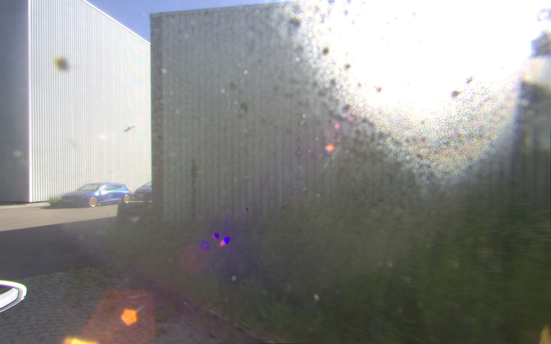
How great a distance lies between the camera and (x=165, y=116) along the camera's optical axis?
293 inches

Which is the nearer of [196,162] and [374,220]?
[374,220]

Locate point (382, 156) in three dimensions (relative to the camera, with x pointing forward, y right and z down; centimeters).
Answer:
(605, 228, -42)

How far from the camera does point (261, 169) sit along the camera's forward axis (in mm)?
6779

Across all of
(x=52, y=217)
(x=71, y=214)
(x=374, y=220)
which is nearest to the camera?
(x=374, y=220)

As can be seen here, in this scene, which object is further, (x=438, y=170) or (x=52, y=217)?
(x=52, y=217)

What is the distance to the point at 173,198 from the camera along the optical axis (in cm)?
739

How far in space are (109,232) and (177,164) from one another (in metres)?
2.97

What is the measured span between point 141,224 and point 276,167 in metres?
3.65

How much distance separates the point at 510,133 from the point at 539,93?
85cm

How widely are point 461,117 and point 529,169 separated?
1.54 m

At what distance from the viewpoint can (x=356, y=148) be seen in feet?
20.4

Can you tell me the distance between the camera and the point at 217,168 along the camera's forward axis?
7.06 meters

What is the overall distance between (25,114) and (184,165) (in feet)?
57.3

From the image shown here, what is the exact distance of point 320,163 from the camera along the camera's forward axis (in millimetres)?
6389

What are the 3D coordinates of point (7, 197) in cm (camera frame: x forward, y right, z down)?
(1820, -1737, 122)

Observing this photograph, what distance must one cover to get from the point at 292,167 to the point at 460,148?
3486 millimetres

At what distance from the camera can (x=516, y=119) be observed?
17.8ft

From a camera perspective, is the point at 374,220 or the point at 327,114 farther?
the point at 327,114

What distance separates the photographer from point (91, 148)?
71.2 feet

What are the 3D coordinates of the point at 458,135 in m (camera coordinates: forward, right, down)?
(5.67, 3.67, -0.81)

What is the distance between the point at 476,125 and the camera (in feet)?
18.3

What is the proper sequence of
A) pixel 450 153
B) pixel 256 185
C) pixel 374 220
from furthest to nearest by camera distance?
pixel 256 185 → pixel 450 153 → pixel 374 220
